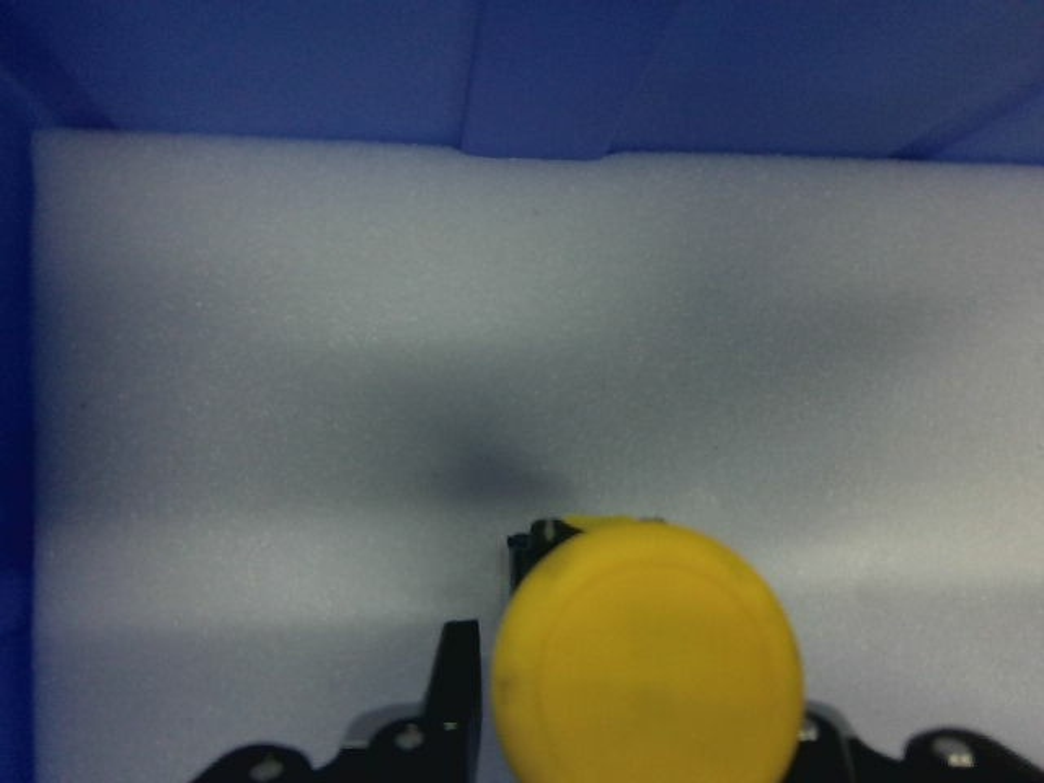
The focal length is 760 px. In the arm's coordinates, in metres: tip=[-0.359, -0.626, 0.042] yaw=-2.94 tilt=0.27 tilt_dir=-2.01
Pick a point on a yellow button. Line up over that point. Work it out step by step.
Yellow button: at (646, 664)
Going straight down, the gripper lands at: (581, 664)
Error right in the picture ~ -0.002 m
Error up in the picture ~ 0.014 m
Picture right, in the arm's axes = (cos(yaw), sin(yaw)) = (cos(-2.94), sin(-2.94)) = (-0.980, -0.200)
Picture up, in the arm's axes = (-sin(yaw), cos(yaw)) = (0.200, -0.980)
Move = error right * picture right + error up * picture up = -0.002 * (-0.980, -0.200) + 0.014 * (0.200, -0.980) = (0.005, -0.013) m
New position = tip + move = (-0.359, -0.626) + (0.005, -0.013) = (-0.354, -0.639) m
Distance to move = sqrt(0.005**2 + (-0.013)**2) = 0.014 m
Already lined up (within 0.02 m)? 0.014 < 0.02, so yes
